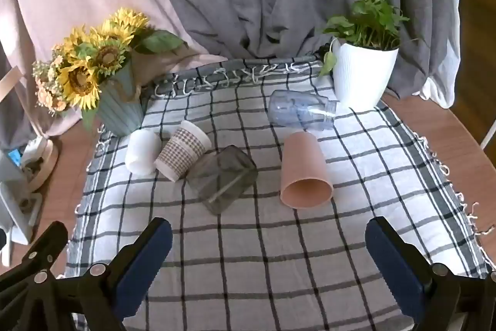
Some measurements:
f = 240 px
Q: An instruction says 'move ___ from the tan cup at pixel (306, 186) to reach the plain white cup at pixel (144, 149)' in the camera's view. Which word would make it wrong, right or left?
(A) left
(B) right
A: B
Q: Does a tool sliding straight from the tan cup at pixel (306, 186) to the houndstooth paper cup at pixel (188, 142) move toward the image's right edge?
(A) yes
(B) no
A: B
